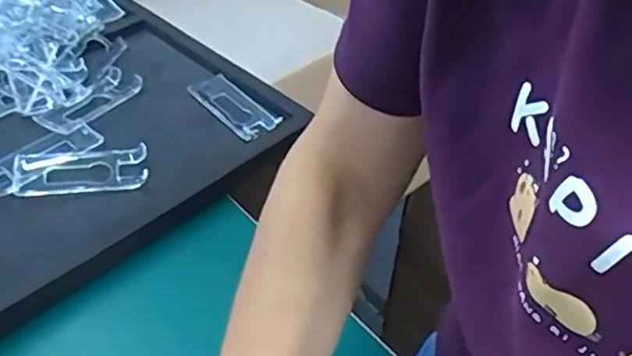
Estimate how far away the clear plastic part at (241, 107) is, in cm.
61.8
